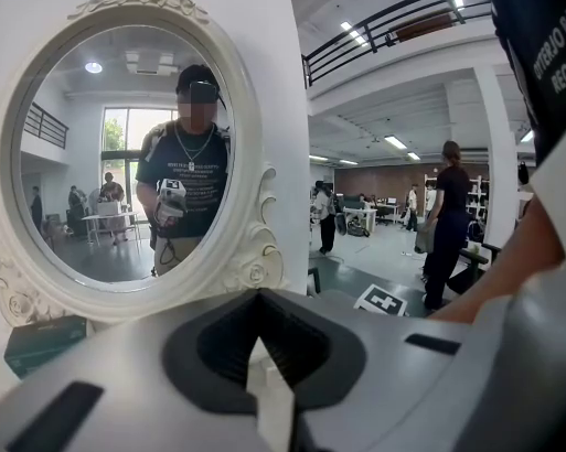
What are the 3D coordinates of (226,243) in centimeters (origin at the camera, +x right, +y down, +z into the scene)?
(-10.7, 3.4, 30.5)

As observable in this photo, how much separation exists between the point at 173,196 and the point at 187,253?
0.115 meters

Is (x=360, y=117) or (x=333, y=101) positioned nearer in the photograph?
(x=333, y=101)

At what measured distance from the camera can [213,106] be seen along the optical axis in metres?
0.261

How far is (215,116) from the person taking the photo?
268 mm

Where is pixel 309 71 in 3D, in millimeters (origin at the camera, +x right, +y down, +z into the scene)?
(617, -2884, 2397)

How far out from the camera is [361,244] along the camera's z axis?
4.038 meters

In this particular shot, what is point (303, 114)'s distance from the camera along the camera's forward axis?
1.428 feet

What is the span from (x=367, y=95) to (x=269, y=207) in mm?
2622

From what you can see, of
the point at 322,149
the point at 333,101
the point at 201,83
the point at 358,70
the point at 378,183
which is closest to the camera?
the point at 201,83

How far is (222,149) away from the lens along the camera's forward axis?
289 mm

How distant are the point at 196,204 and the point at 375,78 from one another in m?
2.742

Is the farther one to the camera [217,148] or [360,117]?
[360,117]

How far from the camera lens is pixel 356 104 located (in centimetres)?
216.5

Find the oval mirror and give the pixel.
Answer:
(127, 149)

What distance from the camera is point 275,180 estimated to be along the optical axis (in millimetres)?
394

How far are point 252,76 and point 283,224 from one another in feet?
1.241

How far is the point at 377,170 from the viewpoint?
5566 mm
